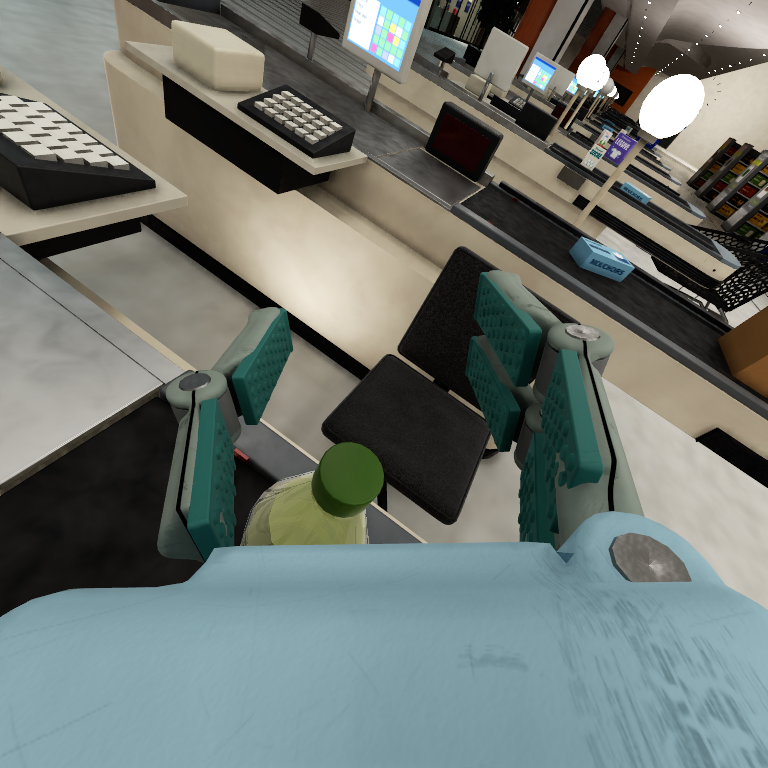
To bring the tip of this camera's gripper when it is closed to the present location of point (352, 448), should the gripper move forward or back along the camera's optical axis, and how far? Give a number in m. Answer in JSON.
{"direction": "forward", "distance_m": 0.039}

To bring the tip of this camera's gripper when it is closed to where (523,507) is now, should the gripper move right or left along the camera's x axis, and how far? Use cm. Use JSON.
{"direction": "right", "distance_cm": 3.6}

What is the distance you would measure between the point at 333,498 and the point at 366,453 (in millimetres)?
28

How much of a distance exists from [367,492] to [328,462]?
0.86 inches

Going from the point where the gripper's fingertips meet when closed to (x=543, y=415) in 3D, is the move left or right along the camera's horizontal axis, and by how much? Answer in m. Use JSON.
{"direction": "right", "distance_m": 0.041}

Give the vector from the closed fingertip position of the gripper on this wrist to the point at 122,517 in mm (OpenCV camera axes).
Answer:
(-270, 152, 240)

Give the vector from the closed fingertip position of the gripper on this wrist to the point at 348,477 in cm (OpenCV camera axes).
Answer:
(-1.5, 5.6, 2.9)

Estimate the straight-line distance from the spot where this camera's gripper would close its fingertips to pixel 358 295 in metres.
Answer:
1.426

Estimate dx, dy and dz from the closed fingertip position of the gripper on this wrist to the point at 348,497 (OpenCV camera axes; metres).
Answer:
(-0.014, 0.063, 0.024)

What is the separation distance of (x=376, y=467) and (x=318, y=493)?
0.029 meters

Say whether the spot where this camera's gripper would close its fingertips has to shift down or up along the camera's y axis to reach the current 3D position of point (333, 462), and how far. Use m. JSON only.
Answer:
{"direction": "down", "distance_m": 0.049}

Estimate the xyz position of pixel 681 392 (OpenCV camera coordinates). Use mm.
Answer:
(1038, 30, 1243)

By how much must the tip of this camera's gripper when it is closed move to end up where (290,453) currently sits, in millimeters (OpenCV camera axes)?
(-120, 104, 333)

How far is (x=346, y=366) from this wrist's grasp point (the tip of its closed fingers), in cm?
165.4

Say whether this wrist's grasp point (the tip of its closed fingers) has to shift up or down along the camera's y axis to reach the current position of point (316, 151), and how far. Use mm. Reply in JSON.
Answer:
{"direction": "up", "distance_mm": 700}

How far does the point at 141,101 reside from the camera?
57.93 inches

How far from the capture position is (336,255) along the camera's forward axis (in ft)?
4.742

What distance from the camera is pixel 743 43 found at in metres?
11.169

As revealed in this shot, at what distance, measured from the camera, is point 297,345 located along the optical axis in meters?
1.771

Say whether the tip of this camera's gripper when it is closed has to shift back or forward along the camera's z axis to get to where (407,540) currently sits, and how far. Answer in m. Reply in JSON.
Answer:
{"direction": "forward", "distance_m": 0.319}
